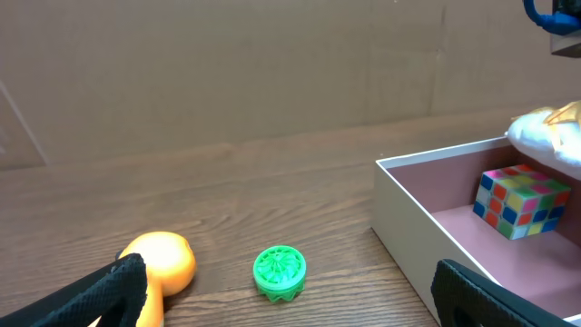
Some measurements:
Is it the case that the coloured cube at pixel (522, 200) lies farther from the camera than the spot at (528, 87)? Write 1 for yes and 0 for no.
0
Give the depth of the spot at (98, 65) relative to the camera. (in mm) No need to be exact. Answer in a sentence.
The camera is 495 millimeters from the spot at (98, 65).
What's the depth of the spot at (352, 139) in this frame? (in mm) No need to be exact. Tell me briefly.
Maybe 567 millimeters.
